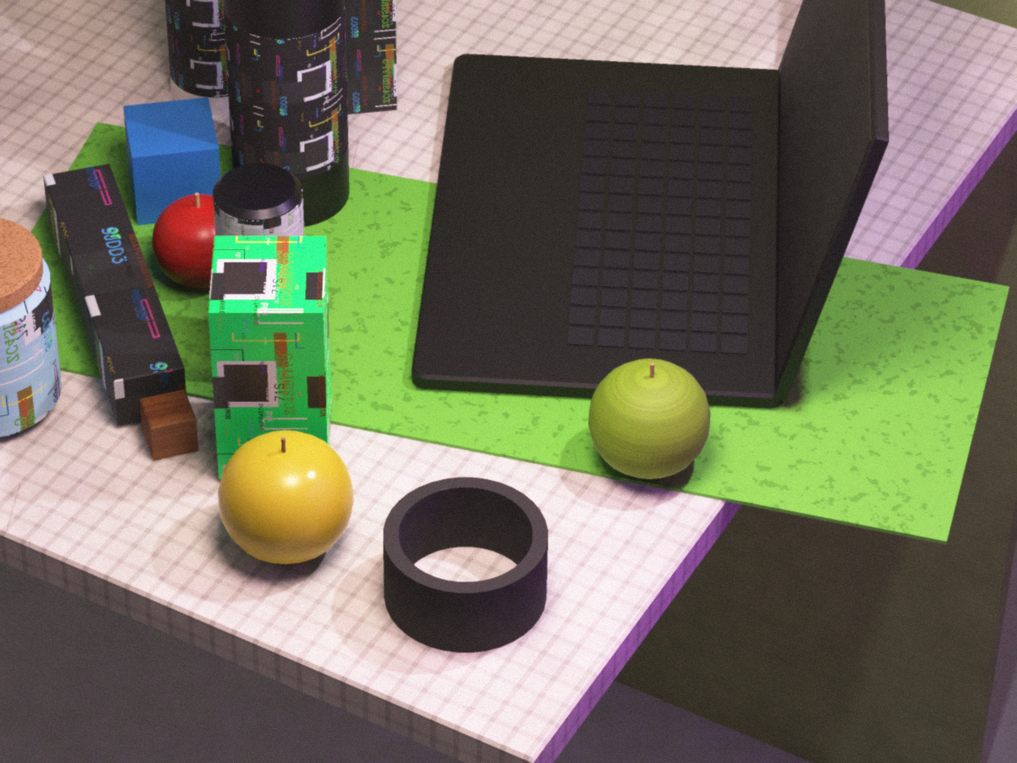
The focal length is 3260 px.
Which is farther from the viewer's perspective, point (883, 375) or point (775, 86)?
point (775, 86)

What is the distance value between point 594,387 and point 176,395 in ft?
0.83

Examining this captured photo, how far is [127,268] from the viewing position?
2.02 meters

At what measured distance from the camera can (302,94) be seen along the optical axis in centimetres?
204.6

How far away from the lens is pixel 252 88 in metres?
2.05

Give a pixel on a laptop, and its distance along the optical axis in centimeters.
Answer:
(649, 213), 211.1 centimeters

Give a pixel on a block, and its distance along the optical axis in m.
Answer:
(169, 425), 1.938 m

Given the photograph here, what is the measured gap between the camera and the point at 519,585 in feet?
5.97

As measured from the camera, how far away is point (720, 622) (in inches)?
113.06

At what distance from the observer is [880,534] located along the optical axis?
8.879 ft

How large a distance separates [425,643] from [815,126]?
43.6cm

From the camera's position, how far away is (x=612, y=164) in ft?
7.05

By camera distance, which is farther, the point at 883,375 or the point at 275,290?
the point at 883,375

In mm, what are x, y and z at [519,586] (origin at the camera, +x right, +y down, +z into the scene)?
(6, 114, 1820)

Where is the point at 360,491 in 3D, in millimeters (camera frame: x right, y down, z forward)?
(-88, 65, 1936)

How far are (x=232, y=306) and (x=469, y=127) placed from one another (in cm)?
37.1

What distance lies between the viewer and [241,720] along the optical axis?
2.95 meters

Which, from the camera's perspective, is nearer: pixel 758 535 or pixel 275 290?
pixel 275 290

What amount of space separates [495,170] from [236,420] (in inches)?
12.74
